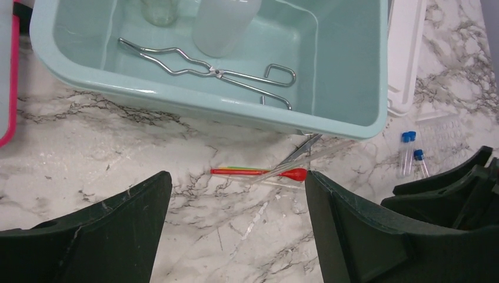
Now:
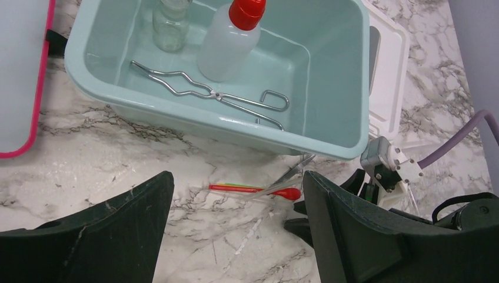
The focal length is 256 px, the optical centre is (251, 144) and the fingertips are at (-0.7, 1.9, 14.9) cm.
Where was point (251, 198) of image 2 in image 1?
[256, 181]
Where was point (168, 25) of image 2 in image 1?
out of view
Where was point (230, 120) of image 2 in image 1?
[232, 102]
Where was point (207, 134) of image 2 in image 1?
[206, 116]
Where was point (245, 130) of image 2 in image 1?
[248, 112]
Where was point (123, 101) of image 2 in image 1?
[110, 88]
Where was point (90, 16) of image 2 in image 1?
out of view
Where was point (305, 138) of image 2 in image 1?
[315, 117]
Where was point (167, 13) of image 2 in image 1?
out of view
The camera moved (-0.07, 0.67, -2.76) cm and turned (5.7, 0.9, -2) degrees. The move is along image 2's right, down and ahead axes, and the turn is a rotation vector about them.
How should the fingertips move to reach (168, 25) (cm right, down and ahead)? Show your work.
Match in image 1: out of view, so can't triangulate
Depth ≈ 31.0 cm
Right of the camera ≈ -10.2 cm
Down from the camera ≈ -14.5 cm
Offset = (right, down, depth) - fingertips = (-10.2, -14.5, 31.0) - (-0.7, 1.9, 14.9) = (-9.5, -16.4, 16.1) cm
Would closing now pinch that exact spot? no
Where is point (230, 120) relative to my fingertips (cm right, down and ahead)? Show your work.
Match in image 1: (232, 102)
Lens distortion: small
Without the rotation = (232, 102) rotated by (-5.7, -0.9, 2) degrees = (229, 127)
Disparity in y = 127 - 120 = 7 px, too small to triangulate
Depth ≈ 22.1 cm
Right of the camera = (x - centre x) * depth / focal length = (230 - 251) * 22.1 / 256 = -1.8 cm
Down from the camera = (y - centre y) * depth / focal length = (120 - 144) * 22.1 / 256 = -2.1 cm
Offset = (right, down, depth) - fingertips = (-1.8, -2.1, 22.1) - (-0.7, 1.9, 14.9) = (-1.1, -4.0, 7.2) cm
Would closing now pinch that exact spot? no
